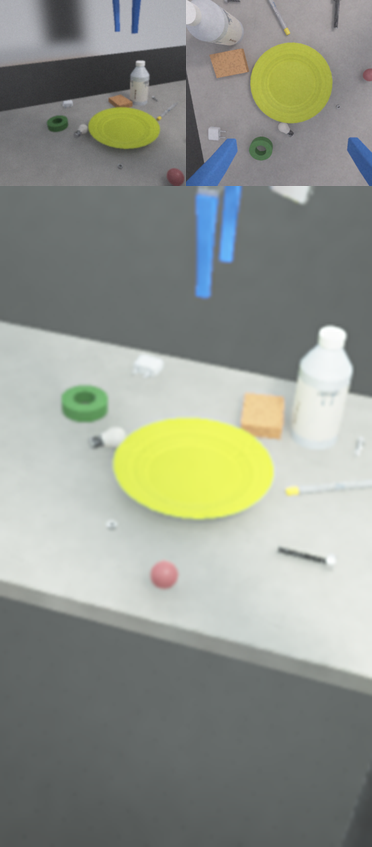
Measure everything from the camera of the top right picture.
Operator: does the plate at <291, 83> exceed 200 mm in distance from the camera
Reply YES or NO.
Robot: YES
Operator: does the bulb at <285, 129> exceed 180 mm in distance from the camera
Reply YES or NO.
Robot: YES
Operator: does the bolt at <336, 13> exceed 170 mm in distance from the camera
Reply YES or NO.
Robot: YES
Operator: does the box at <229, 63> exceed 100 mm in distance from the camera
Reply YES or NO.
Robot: YES
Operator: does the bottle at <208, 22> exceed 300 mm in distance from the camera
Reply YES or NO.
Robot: NO
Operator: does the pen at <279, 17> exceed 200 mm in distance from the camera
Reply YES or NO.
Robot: YES
